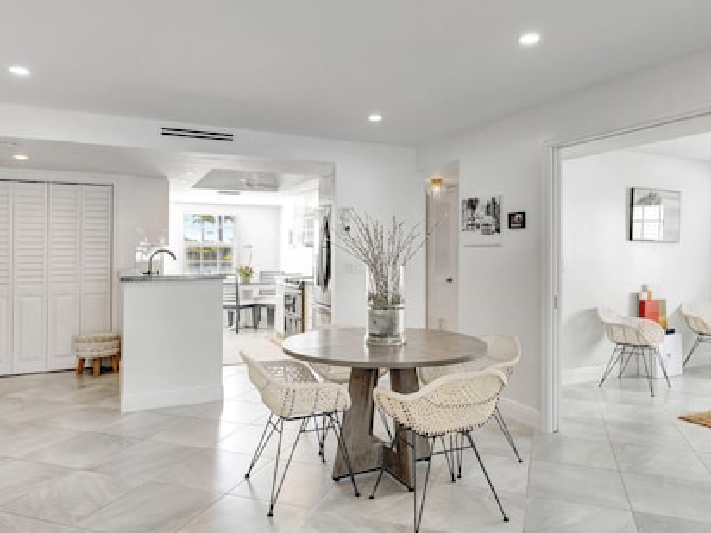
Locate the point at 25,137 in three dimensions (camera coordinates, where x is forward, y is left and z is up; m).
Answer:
(4.05, 2.44, 0.96)

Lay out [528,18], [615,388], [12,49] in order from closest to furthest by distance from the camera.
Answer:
[528,18] < [12,49] < [615,388]

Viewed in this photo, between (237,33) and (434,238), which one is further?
(434,238)

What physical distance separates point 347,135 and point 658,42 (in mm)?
2840

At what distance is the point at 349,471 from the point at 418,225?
314 centimetres

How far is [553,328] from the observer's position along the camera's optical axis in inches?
155

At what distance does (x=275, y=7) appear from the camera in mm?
2365

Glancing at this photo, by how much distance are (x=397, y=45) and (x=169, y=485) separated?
271cm

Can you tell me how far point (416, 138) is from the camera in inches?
201

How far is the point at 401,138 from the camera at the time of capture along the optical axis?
513 centimetres

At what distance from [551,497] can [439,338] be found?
1.06 metres

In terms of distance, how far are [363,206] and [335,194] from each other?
0.31m

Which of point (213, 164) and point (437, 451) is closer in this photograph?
point (437, 451)

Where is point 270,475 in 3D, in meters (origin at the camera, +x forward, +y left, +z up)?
(3.27, 0.49, -1.21)

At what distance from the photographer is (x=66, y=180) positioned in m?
5.83

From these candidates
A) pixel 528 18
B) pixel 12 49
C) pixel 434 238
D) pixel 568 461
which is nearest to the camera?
pixel 528 18

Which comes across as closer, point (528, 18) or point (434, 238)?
point (528, 18)

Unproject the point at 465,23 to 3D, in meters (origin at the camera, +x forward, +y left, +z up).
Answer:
(2.48, -0.52, 1.15)

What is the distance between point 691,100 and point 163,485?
11.8 ft

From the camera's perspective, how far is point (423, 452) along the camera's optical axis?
3.41m

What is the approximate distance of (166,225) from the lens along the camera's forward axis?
631 cm

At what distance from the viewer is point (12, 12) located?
2.45 metres

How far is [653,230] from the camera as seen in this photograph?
19.1 feet
